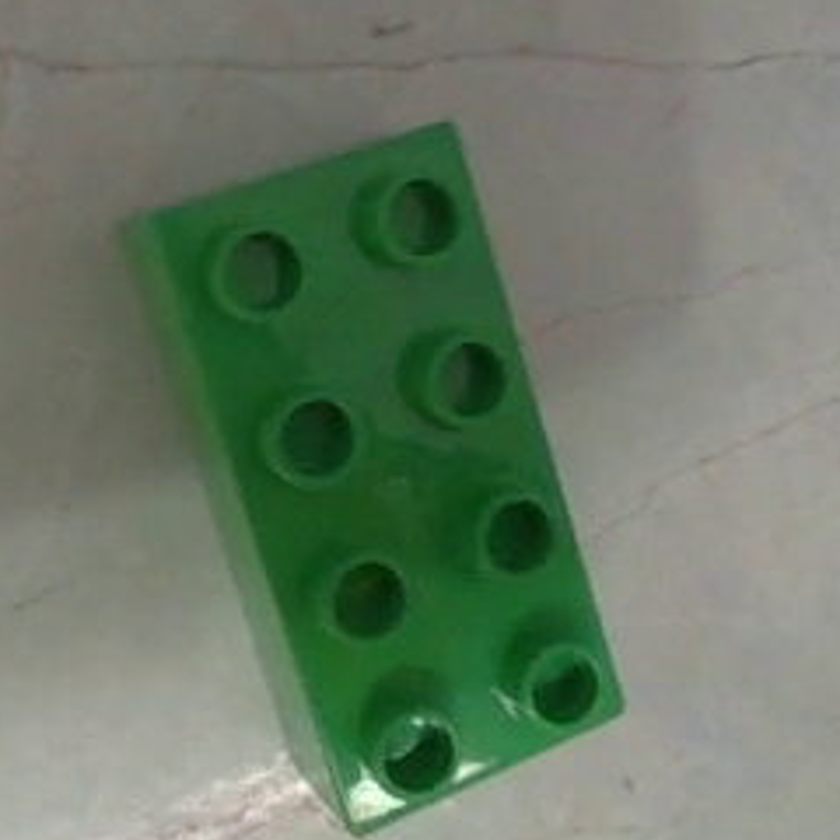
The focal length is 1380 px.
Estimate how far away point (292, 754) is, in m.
0.150
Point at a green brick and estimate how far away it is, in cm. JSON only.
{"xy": [323, 299], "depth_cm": 12.9}
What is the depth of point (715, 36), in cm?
16.3
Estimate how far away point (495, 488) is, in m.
0.132
